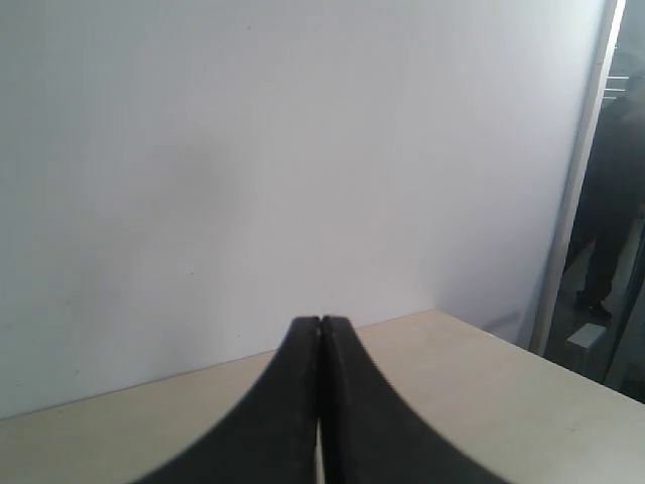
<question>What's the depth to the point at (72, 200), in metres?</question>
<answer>0.621 m</answer>
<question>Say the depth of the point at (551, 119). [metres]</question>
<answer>1.304 m</answer>
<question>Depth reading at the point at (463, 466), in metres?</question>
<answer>0.063 m</answer>
